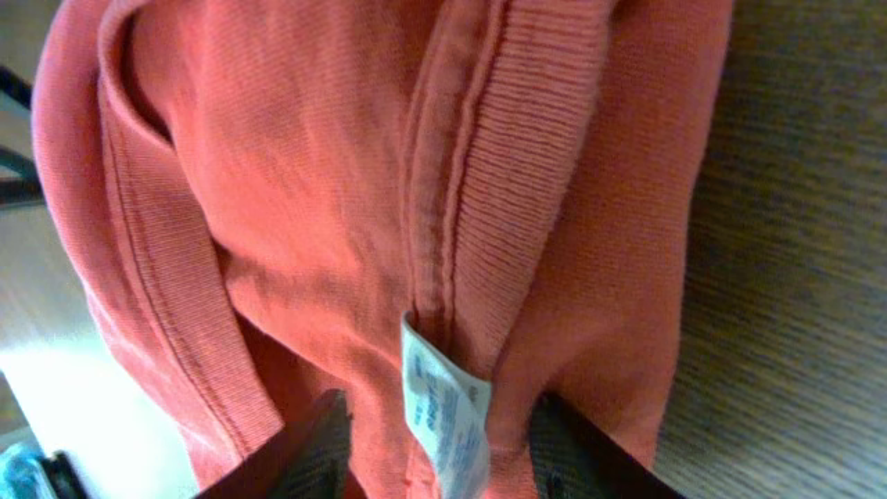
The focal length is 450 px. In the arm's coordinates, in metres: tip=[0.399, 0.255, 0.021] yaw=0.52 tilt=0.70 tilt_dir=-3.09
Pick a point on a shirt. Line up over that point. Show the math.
Shirt: at (305, 208)
Where the gripper would land: (507, 368)
Gap right in the image ~ -0.031 m
Gap up in the image ~ 0.042 m
Image right, in the arm's axes = (cos(yaw), sin(yaw)) = (cos(0.52), sin(0.52)) = (0.868, 0.497)
Image up, in the arm's axes = (-sin(yaw), cos(yaw)) = (-0.497, 0.868)
Move = gap right * image right + gap up * image up = -0.031 * (0.868, 0.497) + 0.042 * (-0.497, 0.868) = (-0.048, 0.021) m
New position = tip + move = (0.399, 0.255) + (-0.048, 0.021) = (0.351, 0.276) m
Length of the move = sqrt((-0.048)**2 + 0.021**2) = 0.052 m
Lined up before moving (within 0.02 m)? 0.052 >= 0.02, so no
